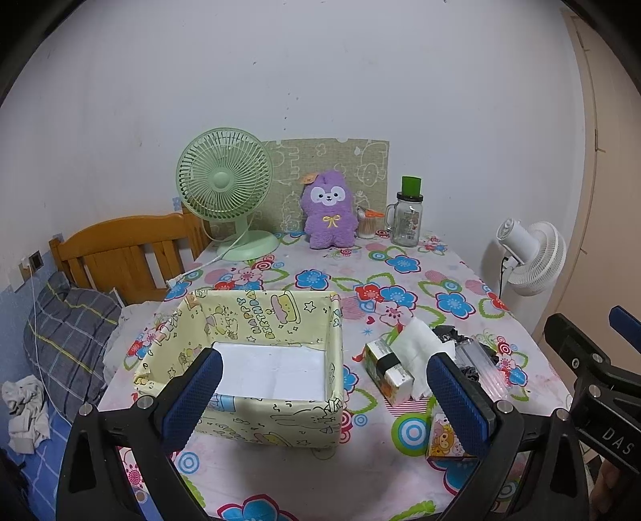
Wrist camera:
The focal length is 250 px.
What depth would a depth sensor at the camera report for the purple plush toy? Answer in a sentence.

The camera is separated from the purple plush toy by 61.2 centimeters.

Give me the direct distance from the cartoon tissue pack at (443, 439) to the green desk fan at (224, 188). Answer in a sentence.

Taking depth into account, the cartoon tissue pack and the green desk fan are 54.7 centimeters apart.

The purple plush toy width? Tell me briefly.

The width of the purple plush toy is 13.0 centimeters.

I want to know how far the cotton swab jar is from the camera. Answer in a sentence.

The cotton swab jar is at a depth of 67.4 centimeters.

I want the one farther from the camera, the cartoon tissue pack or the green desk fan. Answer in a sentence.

For the cartoon tissue pack versus the green desk fan, the deeper object is the green desk fan.

